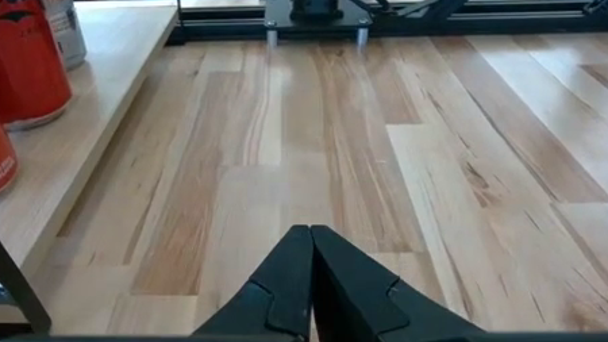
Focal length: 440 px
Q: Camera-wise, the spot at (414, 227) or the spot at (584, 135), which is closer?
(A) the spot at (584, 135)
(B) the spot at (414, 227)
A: B
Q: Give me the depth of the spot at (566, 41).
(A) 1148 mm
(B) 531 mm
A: B
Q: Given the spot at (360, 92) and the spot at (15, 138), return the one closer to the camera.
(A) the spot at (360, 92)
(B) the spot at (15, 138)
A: B
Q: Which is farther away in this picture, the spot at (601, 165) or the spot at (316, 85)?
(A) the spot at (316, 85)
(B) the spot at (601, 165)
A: A
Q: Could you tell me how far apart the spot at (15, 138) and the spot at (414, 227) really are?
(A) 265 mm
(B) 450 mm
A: A
